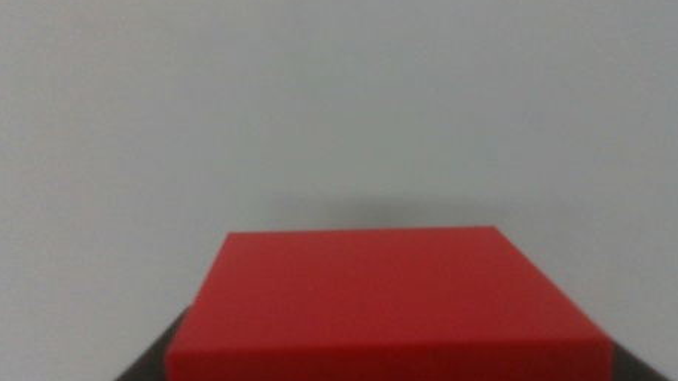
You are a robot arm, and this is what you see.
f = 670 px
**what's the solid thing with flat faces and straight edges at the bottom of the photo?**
it looks like a plain block.

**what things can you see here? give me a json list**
["red block", "plain grey surface"]

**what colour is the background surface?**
pale grey

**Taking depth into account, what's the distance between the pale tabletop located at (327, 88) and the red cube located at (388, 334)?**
Roughly 16.6 cm.

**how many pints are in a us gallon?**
there are 8 pints in a us gallon.

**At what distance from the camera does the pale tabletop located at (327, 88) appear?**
Roughly 24.6 cm.

